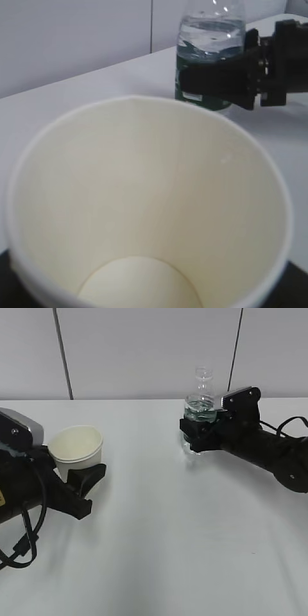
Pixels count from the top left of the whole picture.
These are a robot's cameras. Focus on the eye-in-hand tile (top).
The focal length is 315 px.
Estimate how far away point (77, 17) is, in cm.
42.4
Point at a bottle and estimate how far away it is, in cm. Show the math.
Position in the image: (210, 44)
Edges: (177, 48), (231, 56)
Span in the image = sqrt((231 - 177)^2 + (56 - 48)^2) = 55 px
Actual span: about 5.4 cm
Depth = focal length * actual span / span in the image = 315 * 5.4 / 55 = 30.9 cm
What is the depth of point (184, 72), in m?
0.308
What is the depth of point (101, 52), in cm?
47.6
